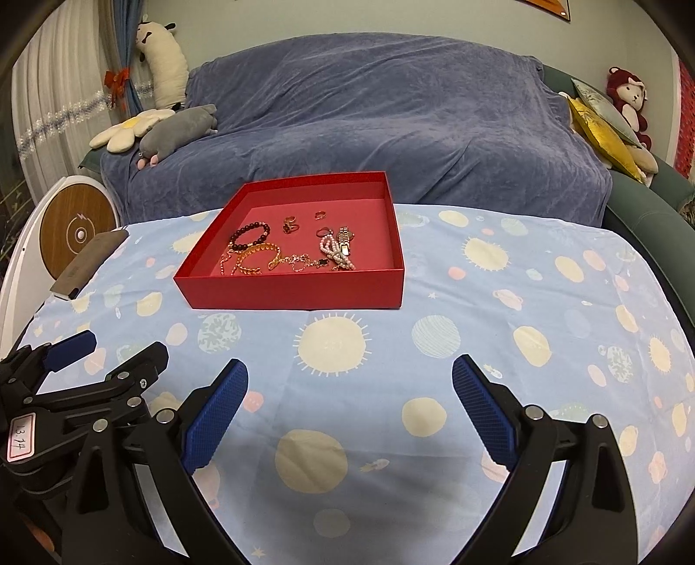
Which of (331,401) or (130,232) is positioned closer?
(331,401)

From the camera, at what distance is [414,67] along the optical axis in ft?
2.94

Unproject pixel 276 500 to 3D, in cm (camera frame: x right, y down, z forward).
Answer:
(-5.0, 15.3, 13.6)

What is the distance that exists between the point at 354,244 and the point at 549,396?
0.28 m

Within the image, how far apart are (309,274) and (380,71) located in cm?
116.6

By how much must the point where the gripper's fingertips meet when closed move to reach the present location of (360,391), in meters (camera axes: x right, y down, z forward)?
(0.009, 0.051, 0.072)

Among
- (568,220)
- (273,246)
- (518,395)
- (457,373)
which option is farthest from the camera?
(568,220)

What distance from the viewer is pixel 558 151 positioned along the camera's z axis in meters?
0.70

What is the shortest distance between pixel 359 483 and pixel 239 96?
5.238 feet

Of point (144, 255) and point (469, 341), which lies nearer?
point (469, 341)

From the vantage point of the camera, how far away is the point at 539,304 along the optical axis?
9.68 inches

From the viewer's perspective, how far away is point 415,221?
373mm

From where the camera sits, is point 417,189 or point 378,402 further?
point 417,189

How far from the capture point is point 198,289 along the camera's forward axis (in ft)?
0.82

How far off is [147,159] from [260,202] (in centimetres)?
99.4

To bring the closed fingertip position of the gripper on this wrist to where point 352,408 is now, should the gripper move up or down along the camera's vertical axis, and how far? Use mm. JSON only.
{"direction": "down", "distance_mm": 61}

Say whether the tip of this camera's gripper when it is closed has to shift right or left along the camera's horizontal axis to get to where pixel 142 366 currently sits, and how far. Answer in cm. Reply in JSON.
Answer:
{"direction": "left", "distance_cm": 11.1}

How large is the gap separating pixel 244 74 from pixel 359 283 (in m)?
1.51

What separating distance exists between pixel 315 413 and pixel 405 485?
0.289 feet

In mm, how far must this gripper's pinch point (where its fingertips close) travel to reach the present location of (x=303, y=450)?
99

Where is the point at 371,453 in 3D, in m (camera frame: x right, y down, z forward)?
(0.017, 0.123, 0.163)

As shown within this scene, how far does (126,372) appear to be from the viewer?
0.301ft

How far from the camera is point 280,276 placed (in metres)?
0.23

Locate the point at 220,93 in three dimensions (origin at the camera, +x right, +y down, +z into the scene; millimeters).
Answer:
(-712, -1056, 1098)

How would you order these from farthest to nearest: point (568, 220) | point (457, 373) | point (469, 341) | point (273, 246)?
point (568, 220), point (273, 246), point (469, 341), point (457, 373)

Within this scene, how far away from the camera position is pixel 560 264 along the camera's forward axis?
28.8 centimetres

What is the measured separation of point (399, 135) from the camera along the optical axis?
0.75 m
